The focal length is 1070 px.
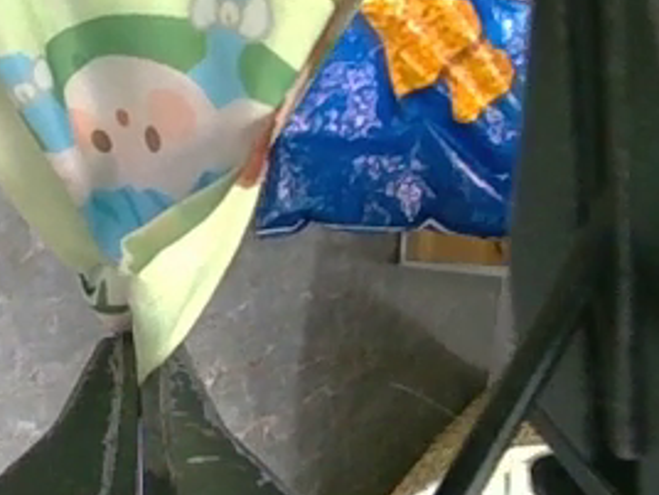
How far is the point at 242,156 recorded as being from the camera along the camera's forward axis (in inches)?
4.71

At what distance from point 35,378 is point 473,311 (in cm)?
44.2

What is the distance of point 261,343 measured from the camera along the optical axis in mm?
575

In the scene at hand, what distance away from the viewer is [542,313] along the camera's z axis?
0.11 metres

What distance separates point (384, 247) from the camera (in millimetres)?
681

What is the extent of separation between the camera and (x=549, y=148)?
0.11 meters

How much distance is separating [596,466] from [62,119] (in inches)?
2.64

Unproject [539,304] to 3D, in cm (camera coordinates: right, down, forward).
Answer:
(2.2, 0.6, 11.9)

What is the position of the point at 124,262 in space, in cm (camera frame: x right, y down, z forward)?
(-2.4, 0.2, 12.3)

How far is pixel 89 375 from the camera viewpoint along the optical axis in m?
0.12

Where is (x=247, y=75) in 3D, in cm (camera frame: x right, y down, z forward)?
(-0.9, -1.9, 11.5)

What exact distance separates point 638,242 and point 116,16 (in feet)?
0.18

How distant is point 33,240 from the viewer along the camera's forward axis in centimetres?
41.9

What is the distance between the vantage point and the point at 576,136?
0.329 ft

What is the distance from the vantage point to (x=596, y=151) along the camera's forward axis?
0.10 metres
